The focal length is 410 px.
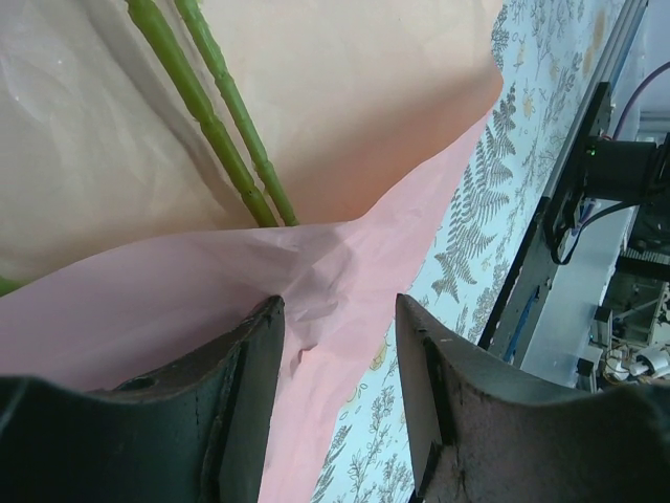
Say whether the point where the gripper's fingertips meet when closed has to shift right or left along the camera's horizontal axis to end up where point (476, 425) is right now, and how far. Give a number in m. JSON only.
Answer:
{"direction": "right", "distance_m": 0.022}

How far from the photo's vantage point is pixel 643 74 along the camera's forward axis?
0.642 meters

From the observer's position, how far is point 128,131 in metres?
0.104

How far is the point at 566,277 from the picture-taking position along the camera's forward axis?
1.739ft

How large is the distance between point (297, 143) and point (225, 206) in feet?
0.121

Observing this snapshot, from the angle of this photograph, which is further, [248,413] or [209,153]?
[209,153]

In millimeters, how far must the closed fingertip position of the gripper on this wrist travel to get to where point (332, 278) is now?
14

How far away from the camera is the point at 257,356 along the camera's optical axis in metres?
0.105

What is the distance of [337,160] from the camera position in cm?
16.6

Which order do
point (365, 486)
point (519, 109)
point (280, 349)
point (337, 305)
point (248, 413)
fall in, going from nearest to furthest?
1. point (248, 413)
2. point (280, 349)
3. point (337, 305)
4. point (365, 486)
5. point (519, 109)

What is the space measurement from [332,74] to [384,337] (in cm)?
13.8

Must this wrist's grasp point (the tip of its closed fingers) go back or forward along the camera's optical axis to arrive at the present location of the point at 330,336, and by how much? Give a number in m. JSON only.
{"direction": "forward", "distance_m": 0.025}

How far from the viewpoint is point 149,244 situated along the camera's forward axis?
0.357ft

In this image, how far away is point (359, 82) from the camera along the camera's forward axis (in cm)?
16.6

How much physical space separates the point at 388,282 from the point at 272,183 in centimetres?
8.0

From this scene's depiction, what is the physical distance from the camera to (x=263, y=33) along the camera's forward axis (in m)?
0.128

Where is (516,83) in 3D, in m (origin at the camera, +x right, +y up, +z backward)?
(0.124, 0.119, -0.287)

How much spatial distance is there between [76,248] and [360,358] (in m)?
0.133

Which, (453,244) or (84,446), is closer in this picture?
(84,446)

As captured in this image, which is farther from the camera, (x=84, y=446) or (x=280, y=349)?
(x=280, y=349)

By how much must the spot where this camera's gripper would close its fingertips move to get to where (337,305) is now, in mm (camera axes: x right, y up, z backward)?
(1, -2, -19)

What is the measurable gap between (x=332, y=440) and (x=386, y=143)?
15.0 cm

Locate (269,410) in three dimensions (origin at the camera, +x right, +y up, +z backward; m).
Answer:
(-0.021, -0.047, -0.122)

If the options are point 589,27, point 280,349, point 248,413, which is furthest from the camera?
point 589,27

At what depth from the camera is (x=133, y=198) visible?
10.9 centimetres

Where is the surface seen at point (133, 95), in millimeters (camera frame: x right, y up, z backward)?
(-53, 40, -103)

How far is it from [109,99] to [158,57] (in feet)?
0.055
